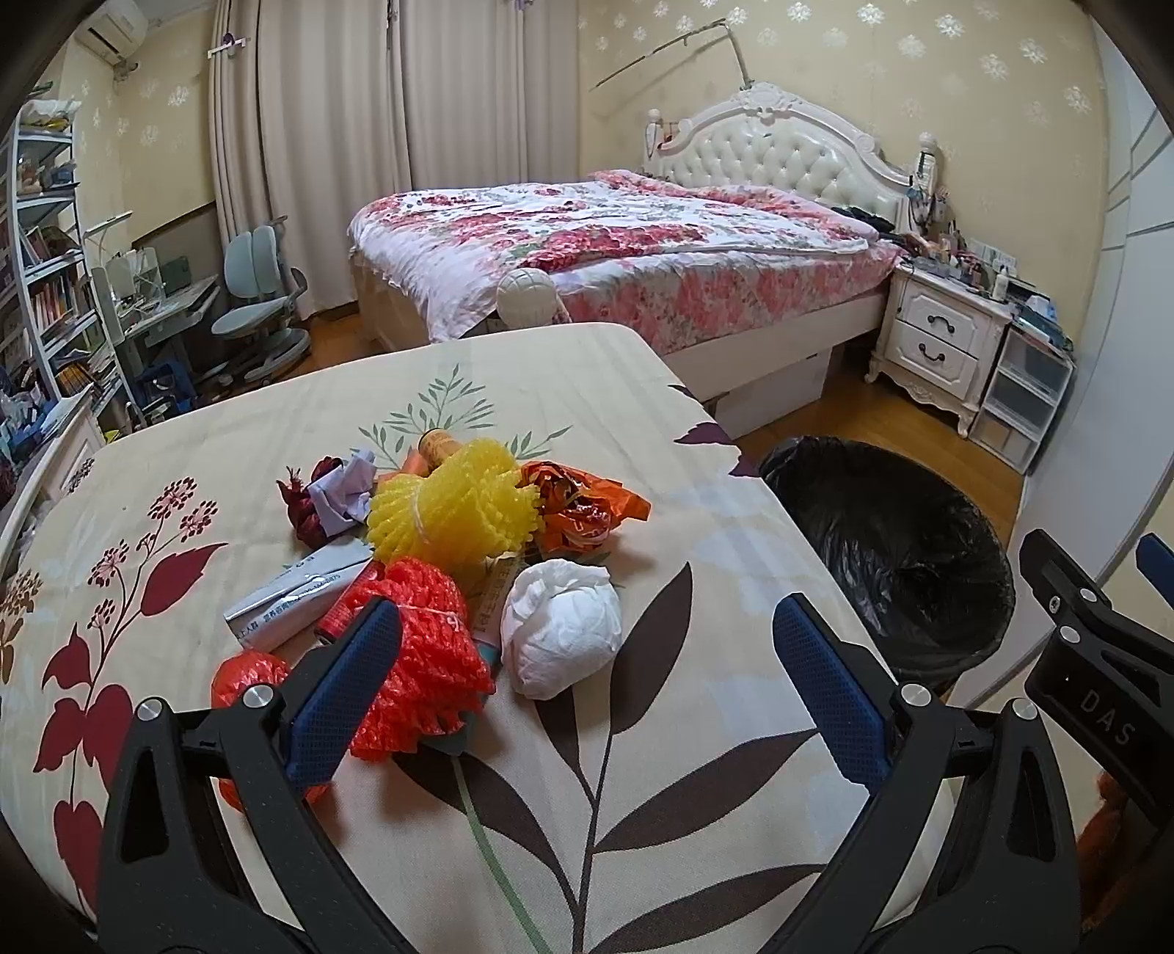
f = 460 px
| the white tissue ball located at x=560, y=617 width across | 4.4 cm |
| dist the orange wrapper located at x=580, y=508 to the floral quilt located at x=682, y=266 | 76.6 cm |
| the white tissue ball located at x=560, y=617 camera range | 15.8 cm |
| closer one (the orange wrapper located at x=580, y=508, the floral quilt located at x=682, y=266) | the orange wrapper |
